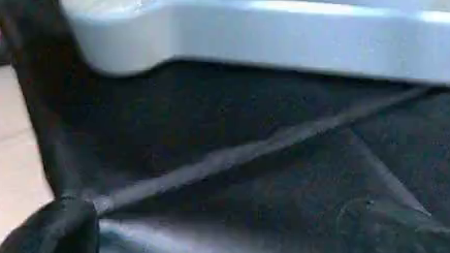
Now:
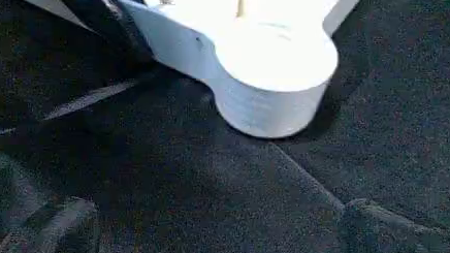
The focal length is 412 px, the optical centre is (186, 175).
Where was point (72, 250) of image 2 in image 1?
on the gripper
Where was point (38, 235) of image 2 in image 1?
on the gripper
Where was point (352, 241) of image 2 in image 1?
on the gripper
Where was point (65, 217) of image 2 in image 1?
on the gripper
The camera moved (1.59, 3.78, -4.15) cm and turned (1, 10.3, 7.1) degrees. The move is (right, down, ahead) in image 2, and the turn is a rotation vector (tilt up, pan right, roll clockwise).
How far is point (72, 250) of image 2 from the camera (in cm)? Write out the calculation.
Match in image 1: it moves with the camera, so can't triangulate
Estimated depth ≈ 8.2 cm
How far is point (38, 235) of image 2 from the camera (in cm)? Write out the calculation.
Match in image 1: it moves with the camera, so can't triangulate
Estimated depth ≈ 7.8 cm
